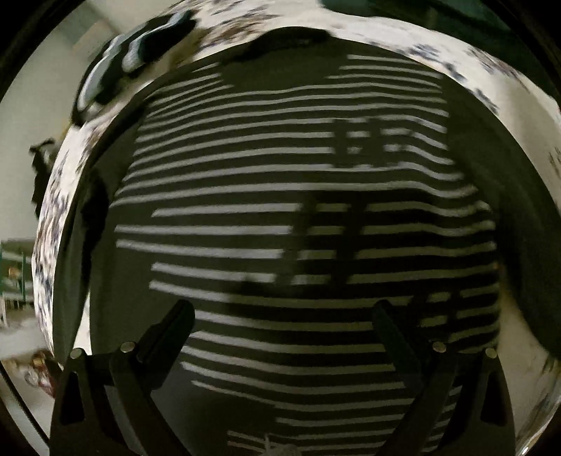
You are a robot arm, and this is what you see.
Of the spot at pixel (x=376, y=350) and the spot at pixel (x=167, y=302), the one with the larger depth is the spot at pixel (x=167, y=302).
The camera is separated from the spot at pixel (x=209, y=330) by 15 cm.
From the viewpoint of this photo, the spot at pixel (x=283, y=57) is 19 cm away.
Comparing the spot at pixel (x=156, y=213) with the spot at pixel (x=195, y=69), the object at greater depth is the spot at pixel (x=195, y=69).
